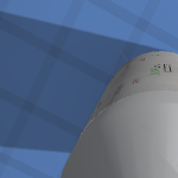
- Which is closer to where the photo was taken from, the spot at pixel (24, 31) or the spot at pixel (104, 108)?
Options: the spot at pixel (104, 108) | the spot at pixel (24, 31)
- the spot at pixel (104, 108)
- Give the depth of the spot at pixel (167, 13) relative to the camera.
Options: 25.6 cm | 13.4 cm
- 25.6 cm
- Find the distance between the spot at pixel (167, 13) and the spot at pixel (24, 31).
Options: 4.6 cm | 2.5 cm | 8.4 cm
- 8.4 cm
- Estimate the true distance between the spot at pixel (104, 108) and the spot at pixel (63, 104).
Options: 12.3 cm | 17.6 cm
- 12.3 cm
